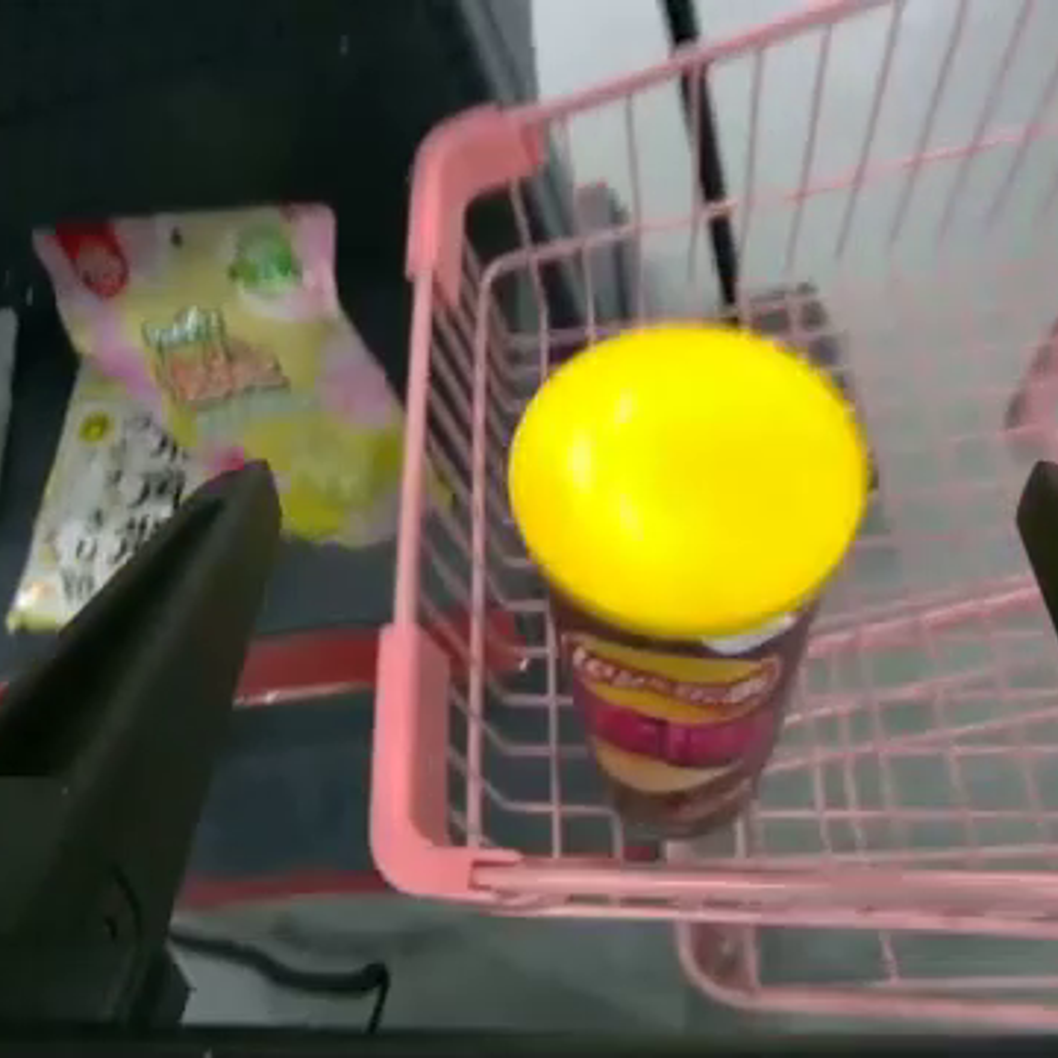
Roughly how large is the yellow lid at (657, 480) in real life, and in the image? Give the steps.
True size ~ 6.5 cm
Opposite edges: (509, 480), (865, 480)
Size in the image = 865 - 509 = 356 px
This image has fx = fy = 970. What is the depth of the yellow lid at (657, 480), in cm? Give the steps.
Distance from the camera = focal length * true size / size in the image = 970 * 6.5 / 356 = 17.7 cm
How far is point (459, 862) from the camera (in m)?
0.252
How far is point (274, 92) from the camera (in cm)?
57.2
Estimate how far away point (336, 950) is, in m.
1.051
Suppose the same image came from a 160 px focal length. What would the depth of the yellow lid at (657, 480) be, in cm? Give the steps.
Distance from the camera = focal length * true size / size in the image = 160 * 6.5 / 356 = 2.9 cm
